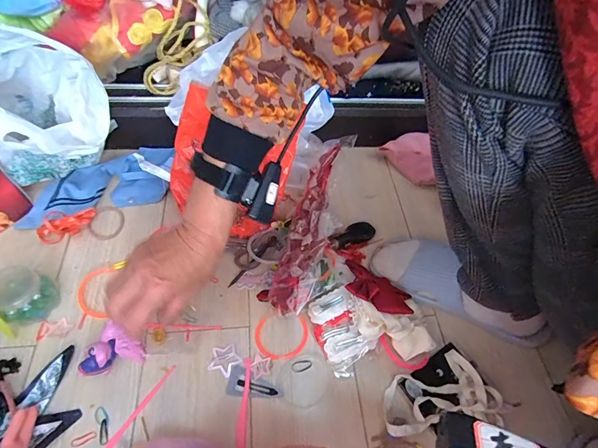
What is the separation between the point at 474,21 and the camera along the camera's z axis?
0.22 m

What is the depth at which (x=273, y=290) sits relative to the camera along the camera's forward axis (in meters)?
0.47

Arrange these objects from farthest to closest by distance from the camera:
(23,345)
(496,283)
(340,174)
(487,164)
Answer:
(340,174)
(23,345)
(496,283)
(487,164)

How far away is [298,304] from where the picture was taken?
0.45 m

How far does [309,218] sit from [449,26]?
308mm

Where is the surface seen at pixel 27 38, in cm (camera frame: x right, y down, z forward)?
(-30.9, -21.1, 41.2)

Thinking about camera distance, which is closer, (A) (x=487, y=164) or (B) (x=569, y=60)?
(B) (x=569, y=60)

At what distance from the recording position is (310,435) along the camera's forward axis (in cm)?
40.9

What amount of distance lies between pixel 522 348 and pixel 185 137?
556 mm

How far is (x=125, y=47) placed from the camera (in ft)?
1.78

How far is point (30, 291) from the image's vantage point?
431mm

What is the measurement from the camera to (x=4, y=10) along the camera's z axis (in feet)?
1.75

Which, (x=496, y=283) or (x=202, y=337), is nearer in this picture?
(x=496, y=283)

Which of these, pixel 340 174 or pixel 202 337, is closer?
pixel 202 337

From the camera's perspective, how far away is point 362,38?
267 mm

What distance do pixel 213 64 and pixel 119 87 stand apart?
17.6cm

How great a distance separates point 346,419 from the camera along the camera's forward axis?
0.42 metres

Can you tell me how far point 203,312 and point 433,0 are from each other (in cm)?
42.0

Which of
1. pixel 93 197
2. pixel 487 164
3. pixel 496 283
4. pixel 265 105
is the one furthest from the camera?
pixel 93 197

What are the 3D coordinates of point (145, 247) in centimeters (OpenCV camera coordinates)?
(-16.2, 2.5, 38.2)

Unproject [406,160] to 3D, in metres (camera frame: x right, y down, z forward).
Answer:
(0.193, -0.114, 0.651)

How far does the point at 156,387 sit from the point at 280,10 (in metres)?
0.42

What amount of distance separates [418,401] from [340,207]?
0.30 metres
